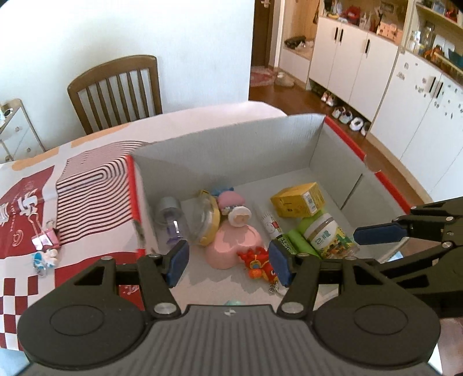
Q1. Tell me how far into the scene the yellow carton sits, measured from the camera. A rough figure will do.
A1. 0.24 meters

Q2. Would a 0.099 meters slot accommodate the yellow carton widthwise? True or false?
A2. True

